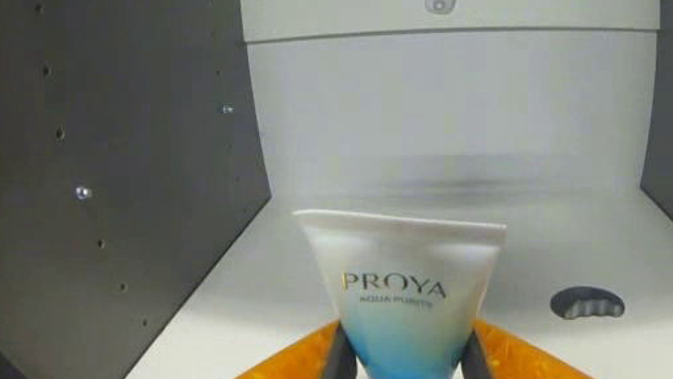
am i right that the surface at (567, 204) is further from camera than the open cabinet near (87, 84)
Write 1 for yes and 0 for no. 1
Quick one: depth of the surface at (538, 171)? 135mm
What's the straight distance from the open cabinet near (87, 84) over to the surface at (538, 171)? 135mm
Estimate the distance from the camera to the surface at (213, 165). 127mm
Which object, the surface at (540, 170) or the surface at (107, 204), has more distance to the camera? The surface at (540, 170)
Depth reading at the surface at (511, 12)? 113mm
